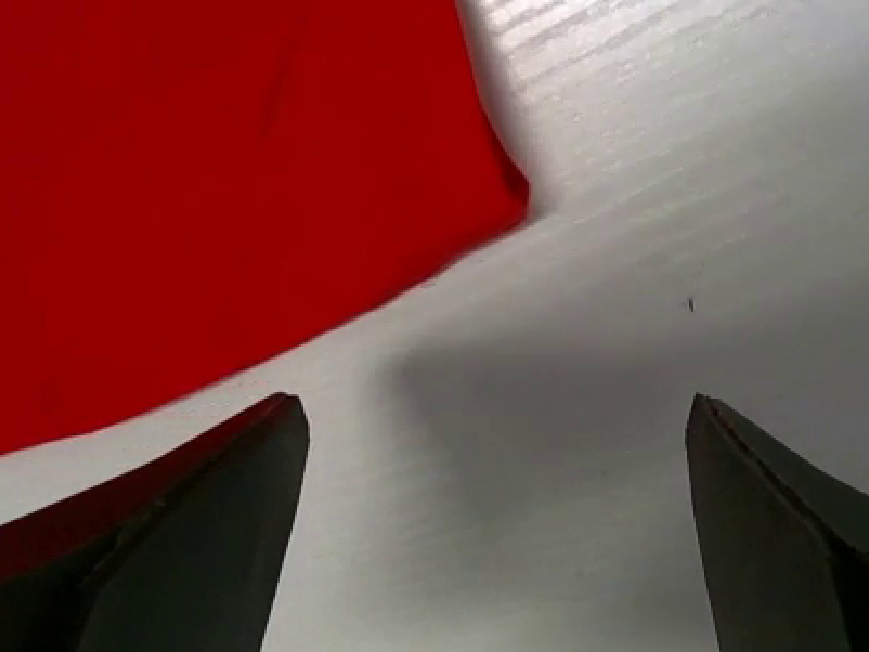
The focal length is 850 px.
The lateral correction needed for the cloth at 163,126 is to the left.
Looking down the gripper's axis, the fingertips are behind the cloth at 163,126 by 55 mm.
